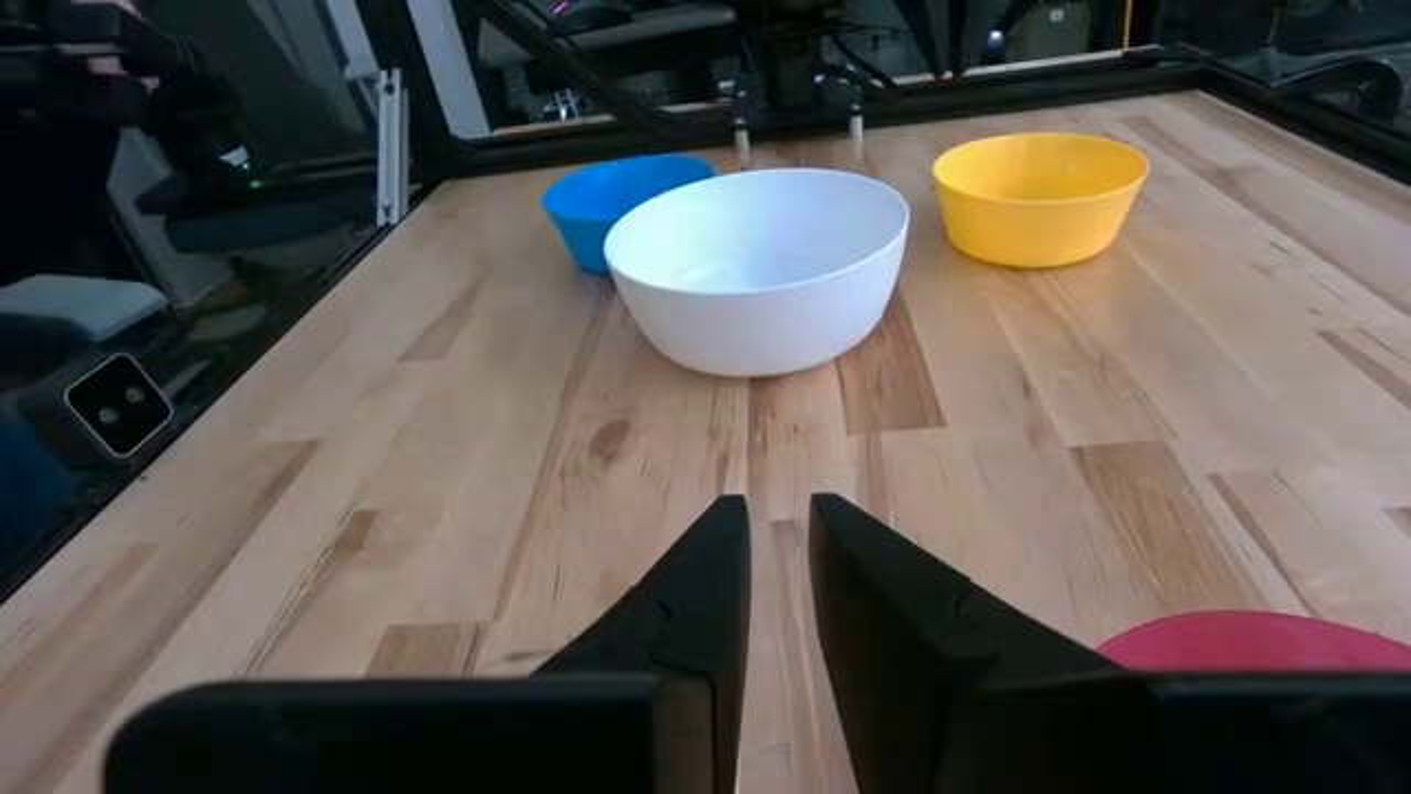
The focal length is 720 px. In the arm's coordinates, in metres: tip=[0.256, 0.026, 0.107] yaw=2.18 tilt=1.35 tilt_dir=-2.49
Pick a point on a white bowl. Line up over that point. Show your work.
White bowl: pixel (761, 265)
Spot straight below the gripper: below the picture
Gap right in the picture: about 0.003 m
Gap up in the picture: about 0.326 m
Picture right, in the arm's axes = (cos(yaw), sin(yaw)) = (cos(2.18), sin(2.18)) = (-0.572, 0.820)
Picture up, in the arm's axes = (-sin(yaw), cos(yaw)) = (-0.820, -0.572)
Move = gap right * picture right + gap up * picture up = 0.003 * (-0.572, 0.820) + 0.326 * (-0.820, -0.572) = (-0.269, -0.184) m
New position = tip + move = (0.256, 0.026) + (-0.269, -0.184) = (-0.013, -0.158) m
Length of the move = sqrt((-0.269)^2 + (-0.184)^2) = 0.326 m
Lined up to begin with (within 0.02 m)? 0.326 >= 0.02, so no
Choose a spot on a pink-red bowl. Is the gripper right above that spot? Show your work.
Pink-red bowl: pixel (1257, 642)
Spot straight below the gripper: below the picture
Gap right in the picture: about 0.109 m
Gap up in the picture: about 0.029 m
Picture right, in the arm's axes = (cos(yaw), sin(yaw)) = (cos(2.18), sin(2.18)) = (-0.572, 0.820)
Picture up, in the arm's axes = (-sin(yaw), cos(yaw)) = (-0.820, -0.572)
Move = gap right * picture right + gap up * picture up = 0.109 * (-0.572, 0.820) + 0.029 * (-0.820, -0.572) = (-0.086, 0.073) m
New position = tip + move = (0.256, 0.026) + (-0.086, 0.073) = (0.170, 0.099) m
Length of the move = sqrt((-0.086)^2 + 0.073^2) = 0.113 m
Lined up (within 0.02 m)? 0.113 >= 0.02, so no
